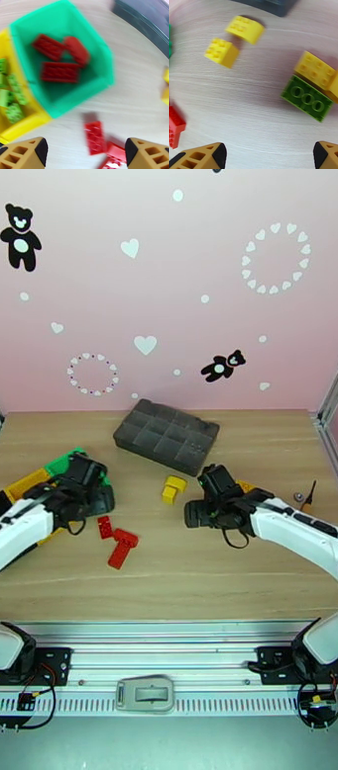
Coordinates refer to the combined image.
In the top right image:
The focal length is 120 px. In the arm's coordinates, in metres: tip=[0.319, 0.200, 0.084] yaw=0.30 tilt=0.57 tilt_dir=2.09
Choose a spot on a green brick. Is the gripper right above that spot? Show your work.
Green brick: at (306, 98)
Going straight down, the gripper lands at: (277, 128)
Error right in the picture ~ 0.038 m
Error up in the picture ~ 0.044 m
Picture right, in the arm's axes = (cos(yaw), sin(yaw)) = (cos(0.30), sin(0.30)) = (0.955, 0.296)
Picture up, in the arm's axes = (-sin(yaw), cos(yaw)) = (-0.296, 0.955)
Move = error right * picture right + error up * picture up = 0.038 * (0.955, 0.296) + 0.044 * (-0.296, 0.955) = (0.023, 0.053) m
New position = tip + move = (0.319, 0.200) + (0.023, 0.053) = (0.342, 0.253) m
Distance to move = sqrt(0.023**2 + 0.053**2) = 0.058 m
Lined up (within 0.02 m)? 0.058 >= 0.02, so no
